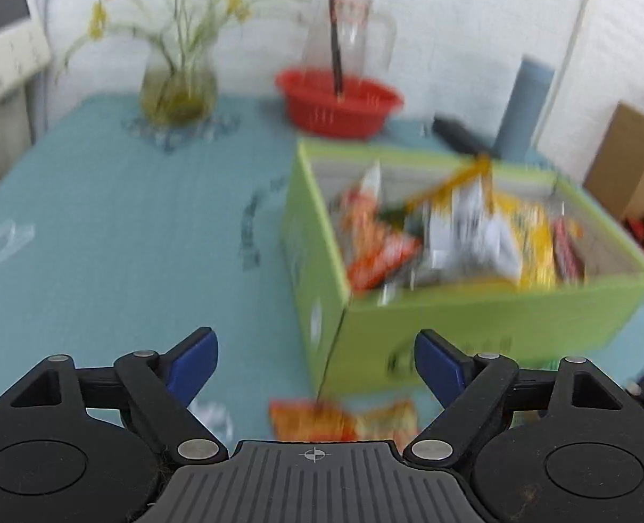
The distance between the lens and the red basket at (338, 104) is 46.6 cm.
In the real scene, the red packet at (343, 421) and the cardboard box at (641, 163) are separated by 86.6 cm, point to point.
Looking through the camera, the grey cylinder at (524, 104) is about 53.4 cm away.
